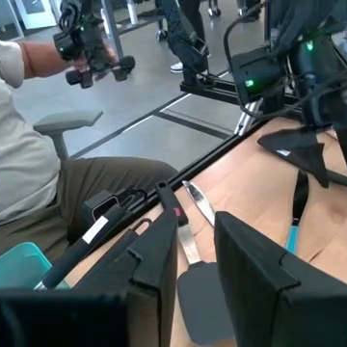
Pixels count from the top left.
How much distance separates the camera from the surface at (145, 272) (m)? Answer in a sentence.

From the lens, the surface at (145, 272) is about 0.064 m away.

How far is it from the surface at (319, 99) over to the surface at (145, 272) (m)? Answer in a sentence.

As the crow flies, the surface at (319, 99) to the surface at (145, 272) is 0.401 m.

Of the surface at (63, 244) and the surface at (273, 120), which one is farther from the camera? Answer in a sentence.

Of the pair the surface at (273, 120) and the surface at (63, 244), the one farther out is the surface at (63, 244).

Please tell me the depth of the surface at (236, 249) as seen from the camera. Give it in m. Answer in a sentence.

In camera coordinates, the surface at (236, 249) has a depth of 0.084 m.

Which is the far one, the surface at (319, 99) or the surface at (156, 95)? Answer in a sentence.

When the surface at (319, 99) and the surface at (156, 95) are compared by camera distance, the farther is the surface at (156, 95).

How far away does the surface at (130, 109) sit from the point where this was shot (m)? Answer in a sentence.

Seen from the camera, the surface at (130, 109) lies at a depth of 2.812 m.

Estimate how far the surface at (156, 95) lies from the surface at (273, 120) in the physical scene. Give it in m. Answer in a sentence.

The real-world distance between the surface at (273, 120) and the surface at (156, 95) is approximately 2.419 m.

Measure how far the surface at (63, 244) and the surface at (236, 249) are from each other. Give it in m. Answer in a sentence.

A string stretched from the surface at (63, 244) to the surface at (236, 249) would measure 0.774 m.

